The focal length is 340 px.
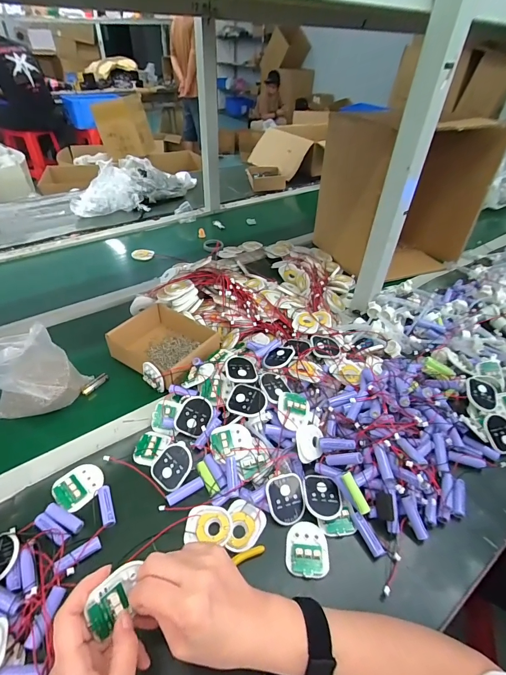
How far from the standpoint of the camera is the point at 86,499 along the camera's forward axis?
1.430 feet

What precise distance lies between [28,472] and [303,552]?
0.375 metres

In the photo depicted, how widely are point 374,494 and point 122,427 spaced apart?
37.2 centimetres

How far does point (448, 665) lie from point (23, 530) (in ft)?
1.482

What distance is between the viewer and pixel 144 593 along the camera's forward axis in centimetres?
27.1

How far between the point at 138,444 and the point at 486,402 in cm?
53.3

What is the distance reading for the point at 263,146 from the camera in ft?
4.894

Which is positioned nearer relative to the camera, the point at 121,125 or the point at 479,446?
the point at 479,446

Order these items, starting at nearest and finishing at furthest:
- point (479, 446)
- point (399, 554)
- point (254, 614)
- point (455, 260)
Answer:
point (254, 614) < point (399, 554) < point (479, 446) < point (455, 260)

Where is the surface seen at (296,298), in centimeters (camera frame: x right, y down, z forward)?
(9.5, -8.5, 73.9)

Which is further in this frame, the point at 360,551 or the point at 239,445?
the point at 239,445

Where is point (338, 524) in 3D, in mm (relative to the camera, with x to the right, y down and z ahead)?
(107, 234, 426)

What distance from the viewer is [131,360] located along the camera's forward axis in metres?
0.611

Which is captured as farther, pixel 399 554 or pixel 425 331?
pixel 425 331

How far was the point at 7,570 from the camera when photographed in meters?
0.365

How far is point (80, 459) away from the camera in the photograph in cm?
48.0

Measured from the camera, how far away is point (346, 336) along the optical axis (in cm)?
64.9

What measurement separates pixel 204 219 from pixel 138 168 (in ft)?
1.098

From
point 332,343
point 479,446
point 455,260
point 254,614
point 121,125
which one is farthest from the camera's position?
point 121,125

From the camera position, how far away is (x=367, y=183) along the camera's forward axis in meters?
0.716

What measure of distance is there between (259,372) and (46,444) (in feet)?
1.299

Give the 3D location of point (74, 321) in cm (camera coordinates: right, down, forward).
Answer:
(-35.0, -3.0, 66.8)

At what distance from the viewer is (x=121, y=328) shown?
0.618 m
